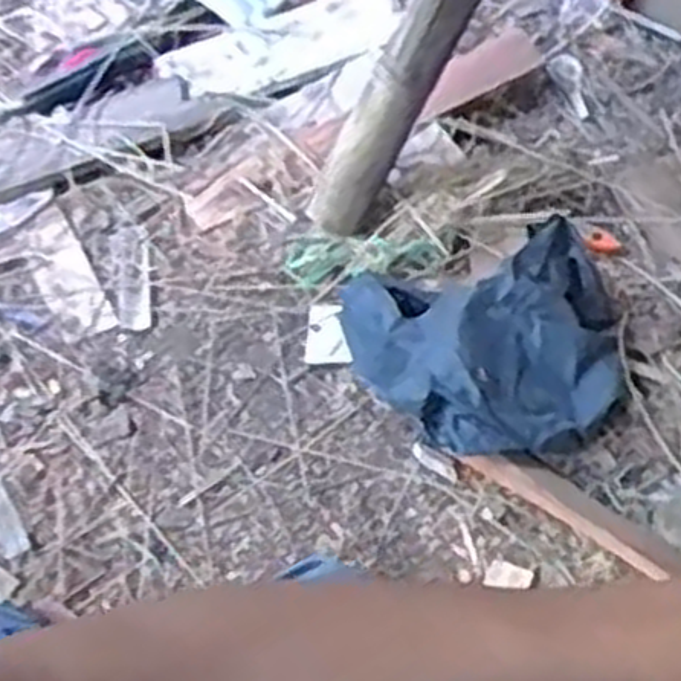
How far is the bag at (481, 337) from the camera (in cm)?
99.6
